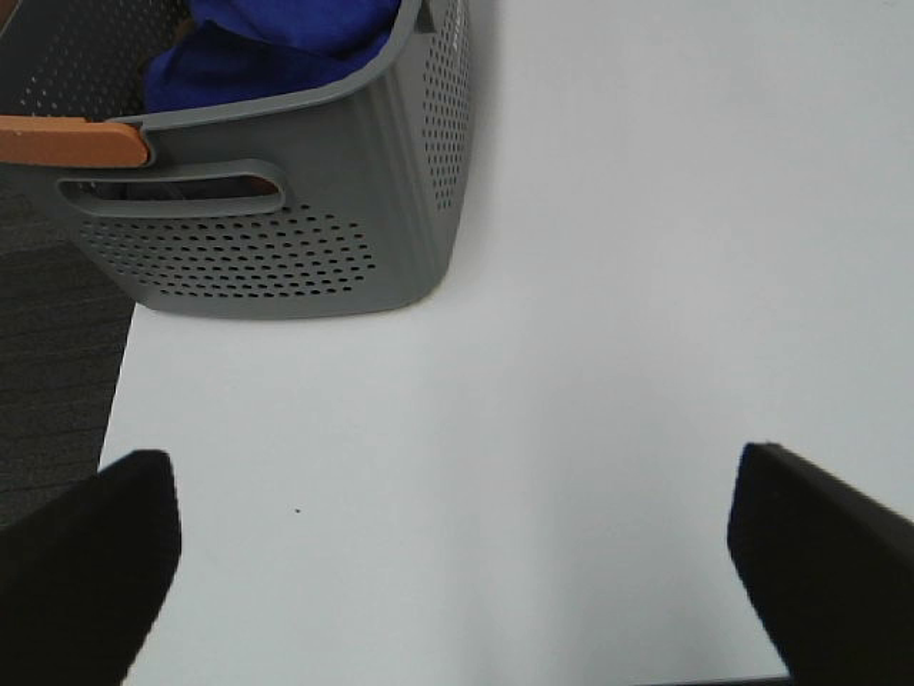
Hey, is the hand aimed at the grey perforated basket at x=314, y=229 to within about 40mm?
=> No
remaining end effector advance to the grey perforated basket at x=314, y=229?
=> ~280mm
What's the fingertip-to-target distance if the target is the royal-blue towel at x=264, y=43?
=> ~431mm
